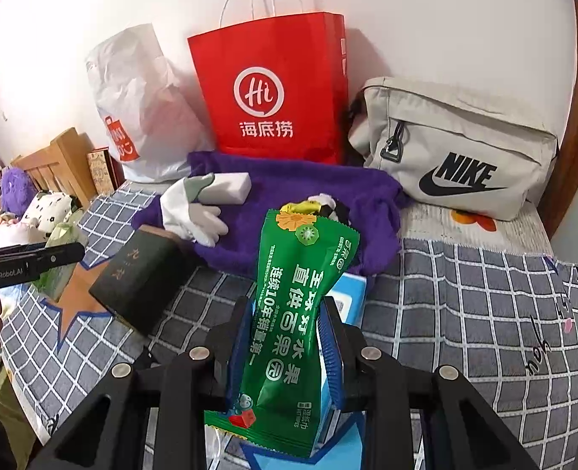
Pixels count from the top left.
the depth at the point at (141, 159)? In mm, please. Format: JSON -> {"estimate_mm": 428}
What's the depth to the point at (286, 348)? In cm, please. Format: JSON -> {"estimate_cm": 10.5}
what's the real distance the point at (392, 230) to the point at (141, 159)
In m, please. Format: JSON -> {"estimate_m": 0.450}
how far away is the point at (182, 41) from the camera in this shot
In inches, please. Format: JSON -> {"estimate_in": 16.4}
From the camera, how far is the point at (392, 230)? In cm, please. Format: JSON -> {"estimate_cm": 29.7}
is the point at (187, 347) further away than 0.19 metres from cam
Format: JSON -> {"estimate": true}
